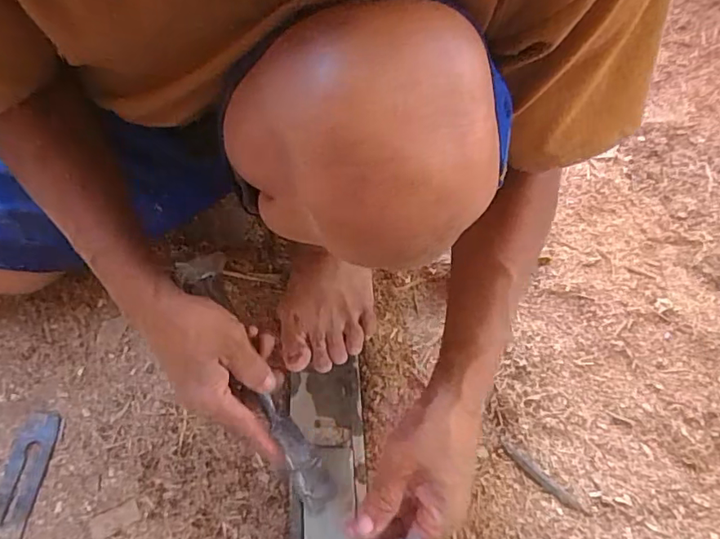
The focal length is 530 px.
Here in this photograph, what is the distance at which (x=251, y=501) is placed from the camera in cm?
55.5

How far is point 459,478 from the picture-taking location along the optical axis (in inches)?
15.41

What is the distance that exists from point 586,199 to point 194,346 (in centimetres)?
54.2

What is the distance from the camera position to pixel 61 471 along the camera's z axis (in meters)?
0.58

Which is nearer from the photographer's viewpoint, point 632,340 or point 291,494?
point 291,494

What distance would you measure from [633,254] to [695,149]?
0.621ft

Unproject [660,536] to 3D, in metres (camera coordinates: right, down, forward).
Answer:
(0.299, 0.266, 0.540)

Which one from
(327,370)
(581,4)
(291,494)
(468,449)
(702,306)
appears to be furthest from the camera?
(702,306)

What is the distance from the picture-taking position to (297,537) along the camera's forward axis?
0.51 m

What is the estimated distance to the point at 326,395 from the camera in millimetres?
574

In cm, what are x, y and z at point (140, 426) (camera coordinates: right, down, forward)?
(-24.7, 17.7, 59.0)

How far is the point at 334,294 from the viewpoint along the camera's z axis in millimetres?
587

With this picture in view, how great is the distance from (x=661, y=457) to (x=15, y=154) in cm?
68.2

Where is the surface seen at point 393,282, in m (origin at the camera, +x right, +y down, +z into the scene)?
(0.042, 0.016, 0.657)

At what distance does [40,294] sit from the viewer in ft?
2.16

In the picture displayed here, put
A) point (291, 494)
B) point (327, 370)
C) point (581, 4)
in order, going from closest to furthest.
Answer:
1. point (581, 4)
2. point (291, 494)
3. point (327, 370)

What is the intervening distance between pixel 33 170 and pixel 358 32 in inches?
12.14

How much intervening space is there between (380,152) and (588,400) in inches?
19.66

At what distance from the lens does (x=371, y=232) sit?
0.24 meters

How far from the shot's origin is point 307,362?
579mm

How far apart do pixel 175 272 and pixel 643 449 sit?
0.52 metres

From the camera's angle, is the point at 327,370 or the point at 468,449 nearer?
the point at 468,449
